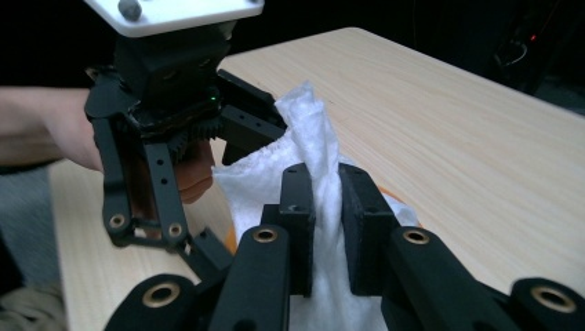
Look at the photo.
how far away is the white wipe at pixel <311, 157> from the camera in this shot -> 10.3 centimeters
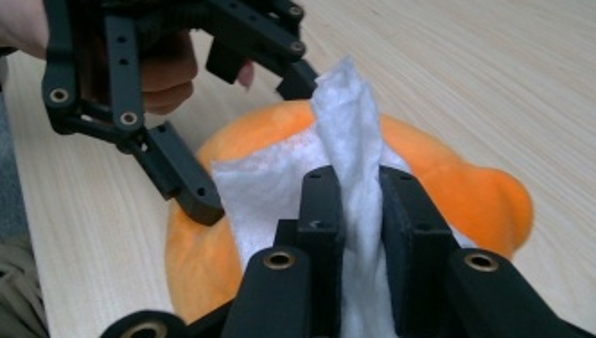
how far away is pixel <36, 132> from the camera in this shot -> 30.1 centimeters
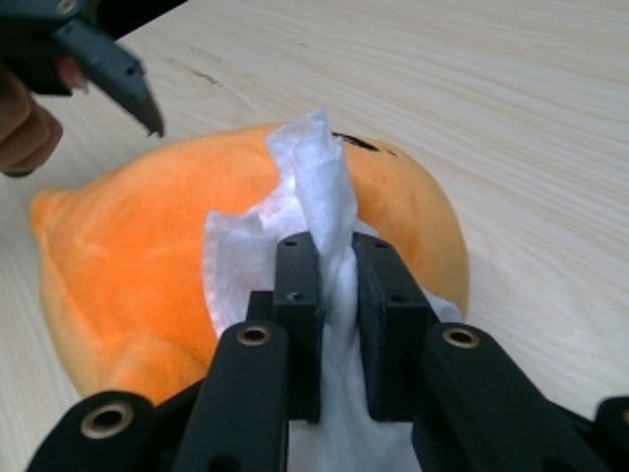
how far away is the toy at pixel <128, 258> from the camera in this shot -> 12.3 centimeters
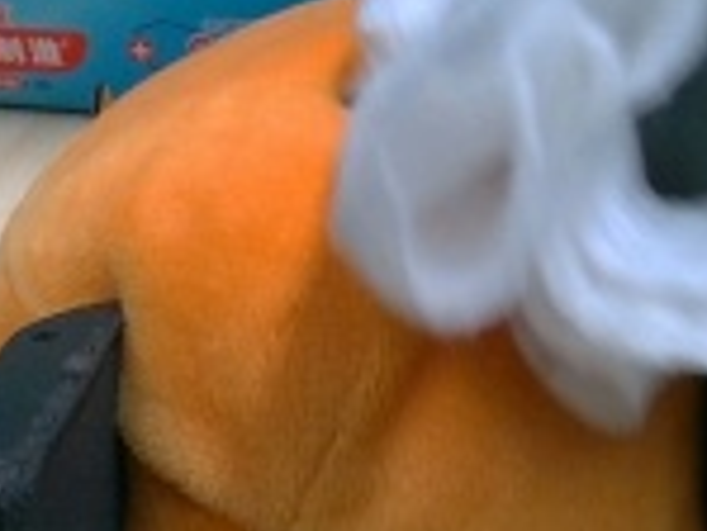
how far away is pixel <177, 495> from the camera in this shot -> 8.7 centimeters
